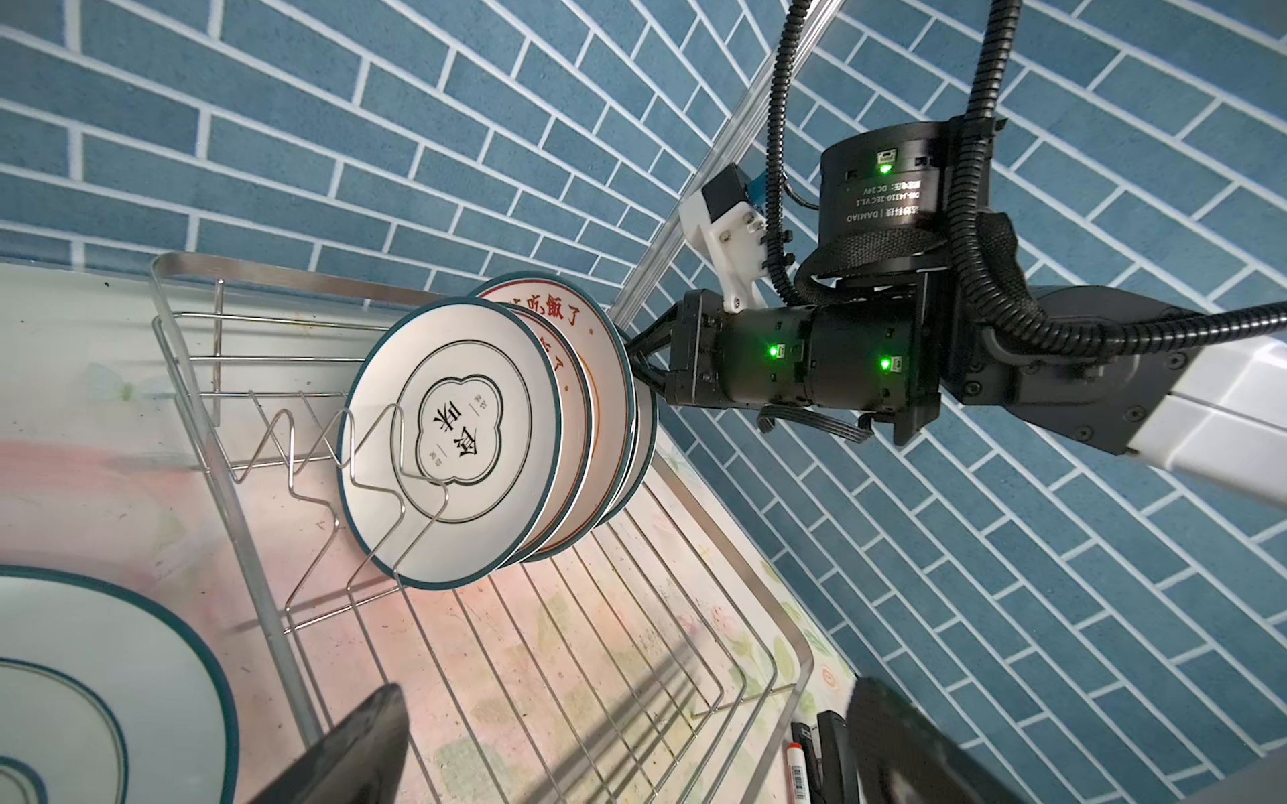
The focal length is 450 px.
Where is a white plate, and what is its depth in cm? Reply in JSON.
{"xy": [458, 361], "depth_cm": 31.7}
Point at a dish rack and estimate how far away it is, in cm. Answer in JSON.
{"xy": [605, 674], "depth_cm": 37.1}
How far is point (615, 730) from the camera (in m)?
0.336
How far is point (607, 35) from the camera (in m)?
0.472
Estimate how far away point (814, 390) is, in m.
0.228
